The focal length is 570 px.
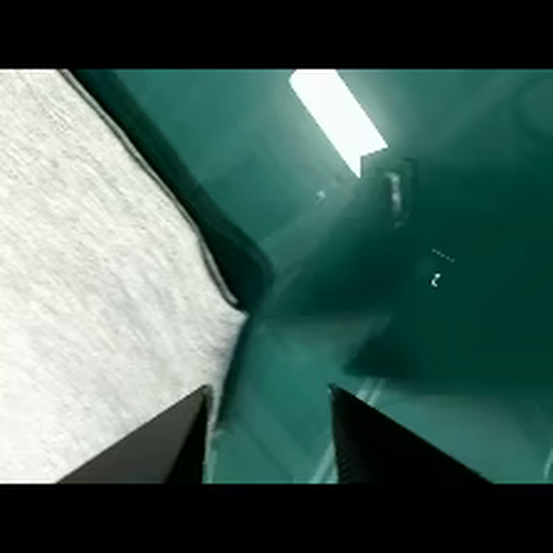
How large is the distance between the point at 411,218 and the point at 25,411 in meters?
0.200

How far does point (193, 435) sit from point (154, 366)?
0.072 m

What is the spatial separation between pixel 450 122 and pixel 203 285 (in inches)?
3.37

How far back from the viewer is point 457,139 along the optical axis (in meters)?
0.123

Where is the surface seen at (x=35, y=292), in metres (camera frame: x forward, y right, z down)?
(0.213, -0.077, -0.006)

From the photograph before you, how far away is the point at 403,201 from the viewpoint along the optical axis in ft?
0.444

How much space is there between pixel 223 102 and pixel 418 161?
0.050 meters

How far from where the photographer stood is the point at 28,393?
25.3 cm

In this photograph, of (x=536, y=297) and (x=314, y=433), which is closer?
(x=536, y=297)

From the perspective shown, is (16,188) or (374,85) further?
(16,188)

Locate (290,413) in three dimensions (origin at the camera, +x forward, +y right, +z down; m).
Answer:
(0.190, 0.017, 0.036)

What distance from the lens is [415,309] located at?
14.9 cm

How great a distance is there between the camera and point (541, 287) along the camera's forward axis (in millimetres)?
132

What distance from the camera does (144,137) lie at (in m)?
0.158

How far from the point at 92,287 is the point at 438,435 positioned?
12.3 cm

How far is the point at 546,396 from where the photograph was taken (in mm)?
146

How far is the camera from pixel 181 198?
0.538 feet

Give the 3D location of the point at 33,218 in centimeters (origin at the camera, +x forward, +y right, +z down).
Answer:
(19.1, -7.0, -3.0)

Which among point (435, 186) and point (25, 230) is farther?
point (25, 230)

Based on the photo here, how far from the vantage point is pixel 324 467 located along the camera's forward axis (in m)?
0.196

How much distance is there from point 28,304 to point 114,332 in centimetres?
3.9
